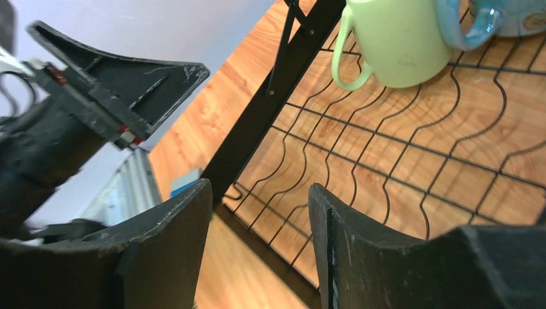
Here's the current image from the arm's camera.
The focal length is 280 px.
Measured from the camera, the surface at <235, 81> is 52.2 cm away.
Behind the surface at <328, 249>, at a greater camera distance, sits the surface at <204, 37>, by 48.5 cm.
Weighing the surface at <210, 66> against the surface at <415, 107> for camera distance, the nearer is the surface at <415, 107>.
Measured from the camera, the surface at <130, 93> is 21.4 cm away.
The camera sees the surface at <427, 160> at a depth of 24.6 cm.
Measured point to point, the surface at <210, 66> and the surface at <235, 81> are 12.9 cm apart.
